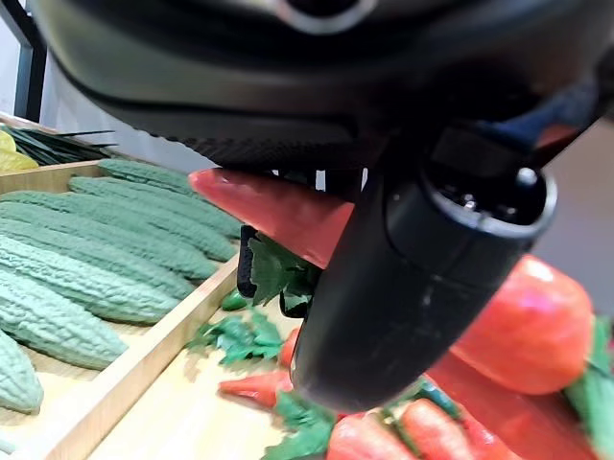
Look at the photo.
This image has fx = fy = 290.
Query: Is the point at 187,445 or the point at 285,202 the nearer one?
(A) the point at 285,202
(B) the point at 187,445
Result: (A) the point at 285,202
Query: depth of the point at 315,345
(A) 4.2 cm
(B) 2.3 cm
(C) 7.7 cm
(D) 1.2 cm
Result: (C) 7.7 cm
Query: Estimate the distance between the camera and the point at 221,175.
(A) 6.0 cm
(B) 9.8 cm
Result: (B) 9.8 cm
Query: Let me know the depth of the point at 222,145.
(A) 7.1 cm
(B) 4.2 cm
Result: (A) 7.1 cm
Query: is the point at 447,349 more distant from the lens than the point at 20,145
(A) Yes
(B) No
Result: (B) No
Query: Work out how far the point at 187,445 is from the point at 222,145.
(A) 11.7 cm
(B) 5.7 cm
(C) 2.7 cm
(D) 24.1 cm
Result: (D) 24.1 cm
